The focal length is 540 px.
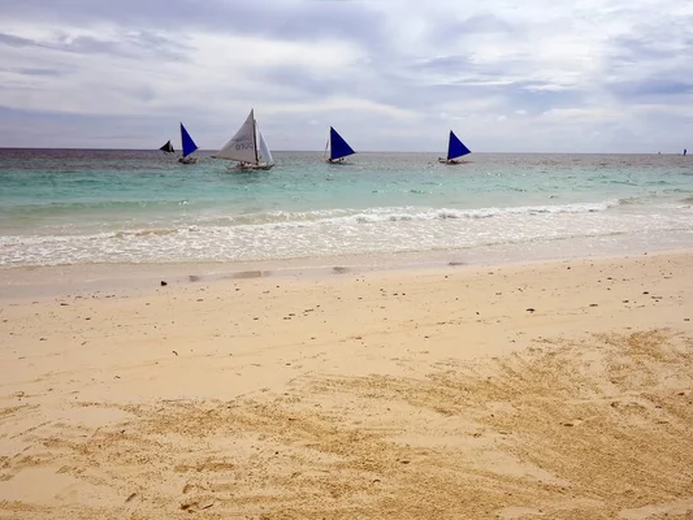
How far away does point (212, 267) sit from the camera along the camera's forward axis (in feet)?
29.2

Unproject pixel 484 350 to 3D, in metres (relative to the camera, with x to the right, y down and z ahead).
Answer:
(1.22, 0.80, 4.86)

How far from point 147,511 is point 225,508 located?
39 cm

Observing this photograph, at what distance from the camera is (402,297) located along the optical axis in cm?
678

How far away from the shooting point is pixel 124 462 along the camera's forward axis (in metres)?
3.10

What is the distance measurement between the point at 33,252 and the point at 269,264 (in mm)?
4483

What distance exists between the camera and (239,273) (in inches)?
330

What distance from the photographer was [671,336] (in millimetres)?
5188

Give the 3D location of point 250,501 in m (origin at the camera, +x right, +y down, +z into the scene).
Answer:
(-0.49, 1.23, 2.77)

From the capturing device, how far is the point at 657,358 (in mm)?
4675

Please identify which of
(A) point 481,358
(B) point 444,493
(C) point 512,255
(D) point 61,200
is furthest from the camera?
(D) point 61,200

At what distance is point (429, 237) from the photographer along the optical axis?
1217cm

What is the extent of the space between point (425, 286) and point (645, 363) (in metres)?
3.18

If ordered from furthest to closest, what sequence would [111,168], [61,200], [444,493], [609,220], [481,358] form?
[111,168]
[61,200]
[609,220]
[481,358]
[444,493]

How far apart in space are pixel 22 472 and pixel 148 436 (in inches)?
27.4

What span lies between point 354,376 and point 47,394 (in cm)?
230

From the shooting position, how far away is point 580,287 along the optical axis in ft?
23.6

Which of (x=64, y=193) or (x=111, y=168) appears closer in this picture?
(x=64, y=193)

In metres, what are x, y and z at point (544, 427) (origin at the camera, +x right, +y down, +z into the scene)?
(1.26, 1.07, 3.52)

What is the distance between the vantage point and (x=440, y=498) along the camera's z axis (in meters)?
2.80

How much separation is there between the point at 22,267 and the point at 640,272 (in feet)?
31.5

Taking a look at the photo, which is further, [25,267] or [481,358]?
[25,267]

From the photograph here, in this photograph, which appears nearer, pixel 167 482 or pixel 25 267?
pixel 167 482
